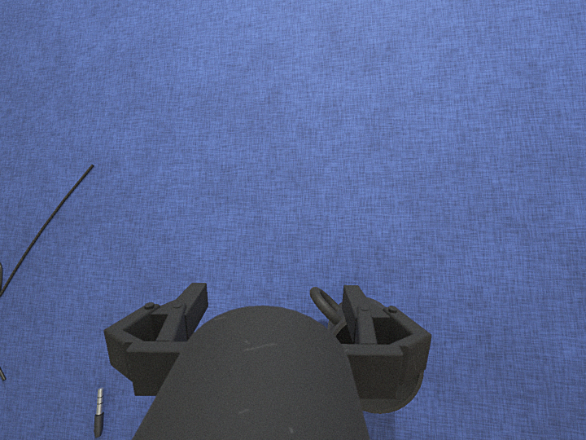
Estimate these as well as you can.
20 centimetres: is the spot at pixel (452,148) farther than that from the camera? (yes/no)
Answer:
Yes
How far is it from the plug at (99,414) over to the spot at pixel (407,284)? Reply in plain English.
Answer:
The plug at (99,414) and the spot at pixel (407,284) sit about 40.6 centimetres from each other.
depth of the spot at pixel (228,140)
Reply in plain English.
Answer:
The range from the camera to the spot at pixel (228,140) is 34.1 centimetres.
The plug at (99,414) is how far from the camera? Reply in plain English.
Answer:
The z-distance from the camera to the plug at (99,414) is 31.4 centimetres.
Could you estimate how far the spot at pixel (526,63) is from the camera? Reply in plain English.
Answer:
The camera is separated from the spot at pixel (526,63) by 29.6 centimetres.
